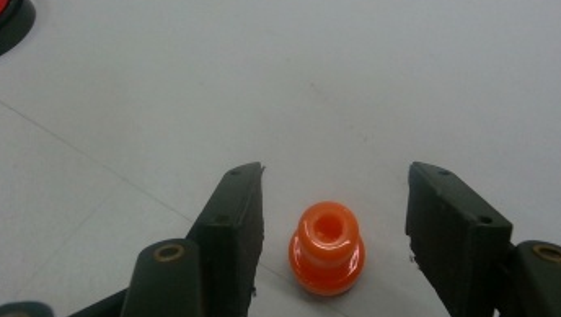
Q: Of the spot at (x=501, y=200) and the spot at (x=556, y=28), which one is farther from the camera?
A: The spot at (x=556, y=28).
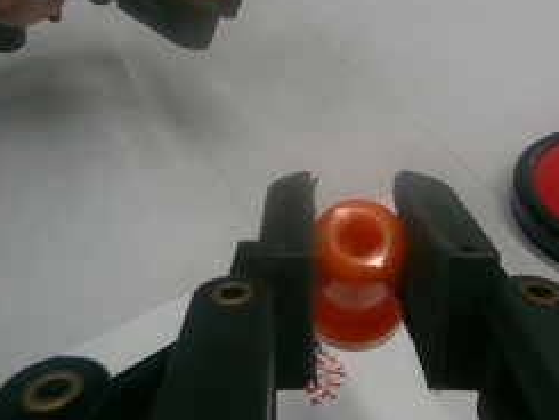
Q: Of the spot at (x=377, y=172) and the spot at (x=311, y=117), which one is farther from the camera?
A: The spot at (x=311, y=117).
